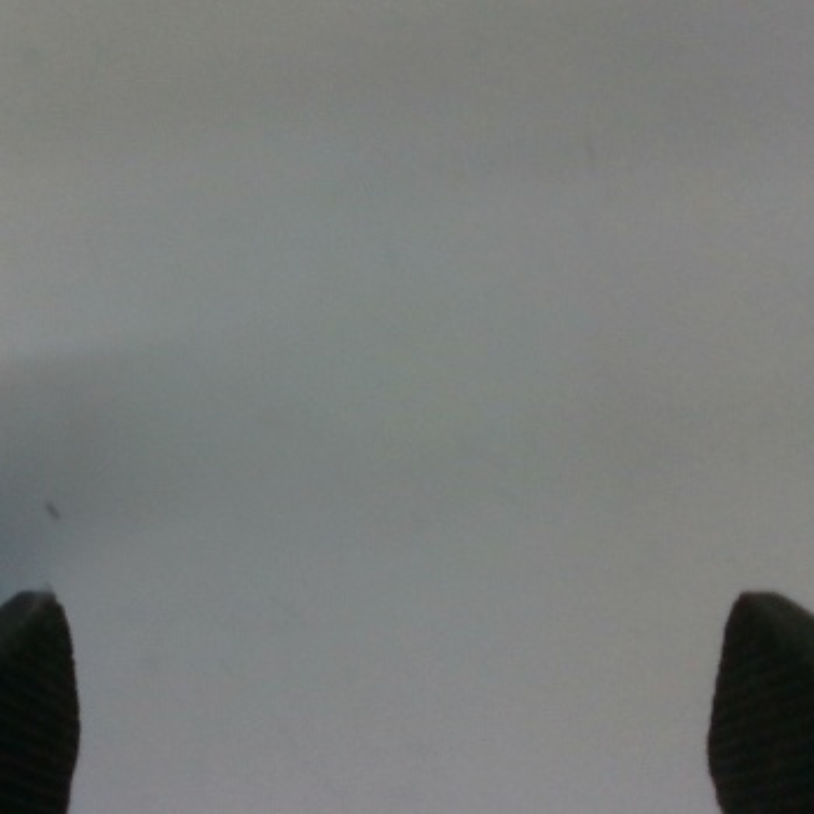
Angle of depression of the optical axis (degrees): 67 degrees
